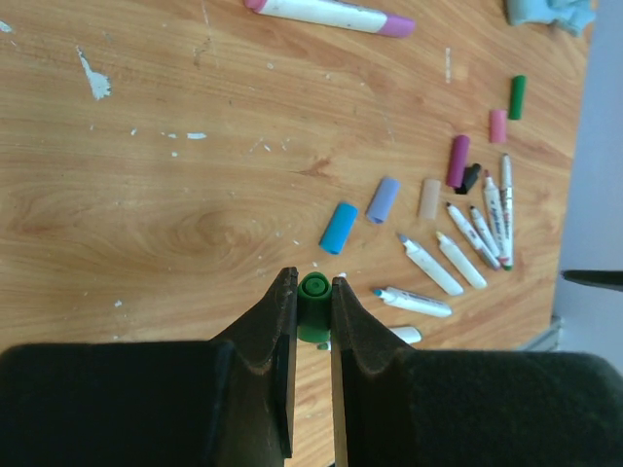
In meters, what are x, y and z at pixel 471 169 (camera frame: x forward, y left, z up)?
(0.327, -0.133, 0.058)

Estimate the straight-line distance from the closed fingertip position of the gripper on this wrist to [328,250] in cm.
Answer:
7.7

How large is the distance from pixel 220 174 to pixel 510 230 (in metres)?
0.337

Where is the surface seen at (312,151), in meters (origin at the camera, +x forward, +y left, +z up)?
(0.215, 0.003, 0.048)

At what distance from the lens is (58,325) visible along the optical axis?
0.467ft

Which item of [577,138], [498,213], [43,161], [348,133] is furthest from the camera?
[577,138]

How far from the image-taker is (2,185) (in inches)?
4.95

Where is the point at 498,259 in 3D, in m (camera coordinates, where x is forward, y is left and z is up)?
(0.402, -0.193, -0.024)

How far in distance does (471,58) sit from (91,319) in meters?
0.333

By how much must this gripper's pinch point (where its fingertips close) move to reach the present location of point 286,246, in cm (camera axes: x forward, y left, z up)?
(6.3, 1.6, 1.3)

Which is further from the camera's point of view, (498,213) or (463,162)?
(498,213)

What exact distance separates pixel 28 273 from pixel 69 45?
8.2cm

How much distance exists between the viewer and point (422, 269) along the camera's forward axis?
30.7 cm

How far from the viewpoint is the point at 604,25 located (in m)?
0.559

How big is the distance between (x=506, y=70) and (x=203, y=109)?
325 mm

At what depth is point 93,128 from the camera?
141 mm

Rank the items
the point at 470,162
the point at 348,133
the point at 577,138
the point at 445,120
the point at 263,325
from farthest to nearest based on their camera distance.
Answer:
the point at 577,138 → the point at 470,162 → the point at 445,120 → the point at 348,133 → the point at 263,325

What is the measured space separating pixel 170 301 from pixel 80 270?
39mm

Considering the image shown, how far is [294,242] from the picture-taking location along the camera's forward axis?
215 mm

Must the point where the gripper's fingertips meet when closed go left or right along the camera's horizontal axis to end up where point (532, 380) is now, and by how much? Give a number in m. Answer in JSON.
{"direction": "right", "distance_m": 0.019}

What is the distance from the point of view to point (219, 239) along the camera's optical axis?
183 millimetres

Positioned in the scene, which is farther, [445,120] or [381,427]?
[445,120]

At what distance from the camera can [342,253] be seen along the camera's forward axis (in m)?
0.243

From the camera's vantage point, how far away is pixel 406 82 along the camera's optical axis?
0.865ft

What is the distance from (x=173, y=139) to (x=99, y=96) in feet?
0.102

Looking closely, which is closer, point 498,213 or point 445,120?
point 445,120

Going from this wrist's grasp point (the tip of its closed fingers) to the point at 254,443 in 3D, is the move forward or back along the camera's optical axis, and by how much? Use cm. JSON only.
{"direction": "back", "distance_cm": 9.1}
